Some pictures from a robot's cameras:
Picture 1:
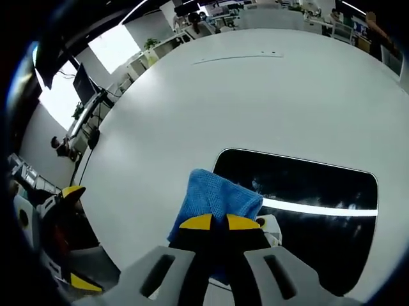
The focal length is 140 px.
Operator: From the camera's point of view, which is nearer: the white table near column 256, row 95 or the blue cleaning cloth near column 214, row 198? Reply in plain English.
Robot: The blue cleaning cloth is the nearer one.
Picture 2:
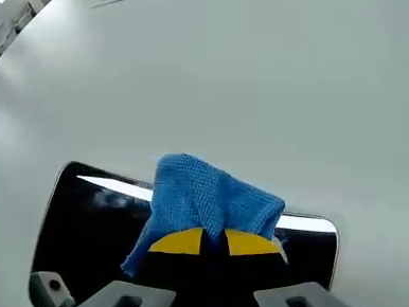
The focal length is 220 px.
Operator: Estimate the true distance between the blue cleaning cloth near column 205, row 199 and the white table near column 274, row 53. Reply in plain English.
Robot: It comes to 6 inches.
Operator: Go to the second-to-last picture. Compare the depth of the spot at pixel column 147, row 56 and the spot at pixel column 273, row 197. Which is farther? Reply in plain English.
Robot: The spot at pixel column 147, row 56 is the more distant one.
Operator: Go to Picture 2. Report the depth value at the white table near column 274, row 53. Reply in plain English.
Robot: Depth: 8 inches.
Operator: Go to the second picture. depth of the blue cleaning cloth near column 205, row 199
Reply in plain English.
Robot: 5 inches or so.
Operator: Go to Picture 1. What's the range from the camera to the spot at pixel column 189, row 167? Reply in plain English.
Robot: Maybe 7 inches.
